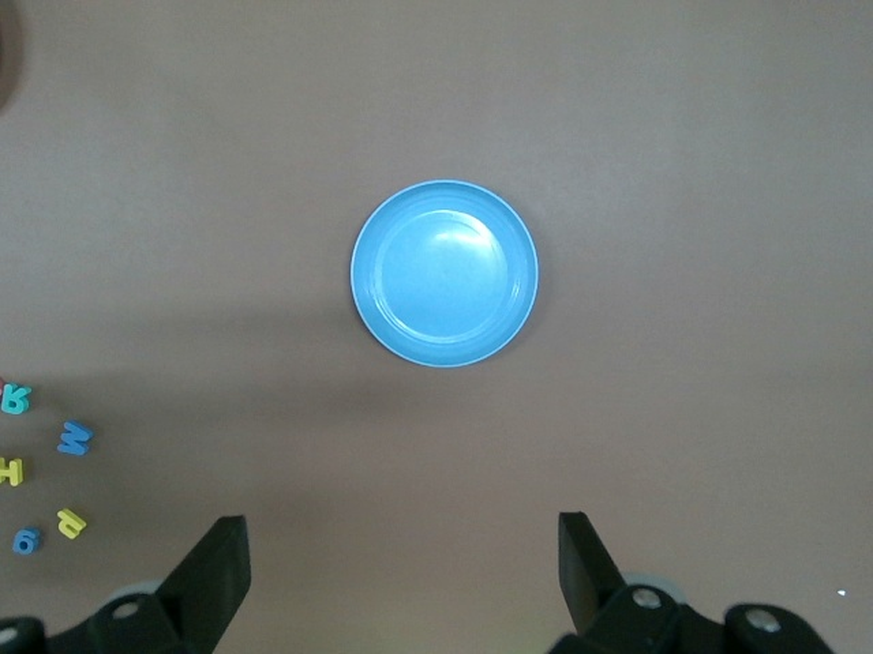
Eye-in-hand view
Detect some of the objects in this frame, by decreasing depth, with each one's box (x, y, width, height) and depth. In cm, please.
blue letter: [57, 421, 36, 35]; 61.1 cm
blue plate: [351, 180, 188, 187]; 57.2 cm

